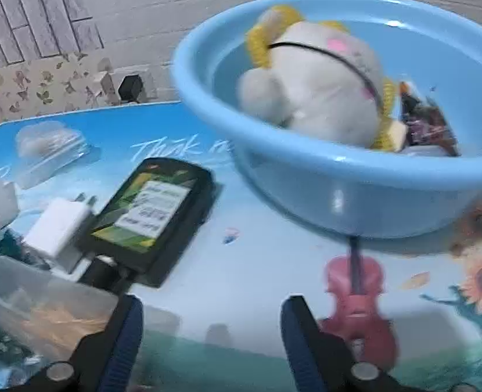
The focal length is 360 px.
- The surface at (474, 261) is how far from the camera? (Unit: inches)
- 7.3 inches
- How far away does the white charger at (60, 226) sit from the point where this was shot? (Unit: inches)
- 8.3 inches
- distance from camera to the blue basin at (420, 178)? (Unit: inches)
- 4.5 inches
- Quick sanity check: the black power bank at (152, 218) more than 4 inches out from the camera?
- Yes
- By how much does the camera's distance to the surface at (184, 247) exceed its distance to the surface at (132, 390)? (Unit: inches)
- 2.4 inches
- I want to know how far the surface at (463, 329) is from the camera. (Unit: inches)
- 6.2 inches
